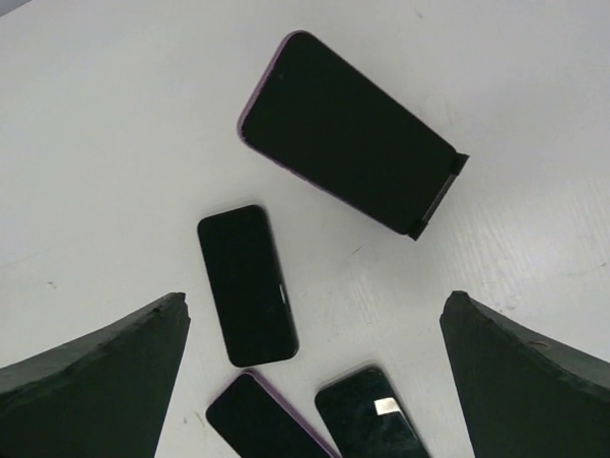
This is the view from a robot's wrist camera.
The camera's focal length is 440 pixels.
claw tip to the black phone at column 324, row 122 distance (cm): 14.4
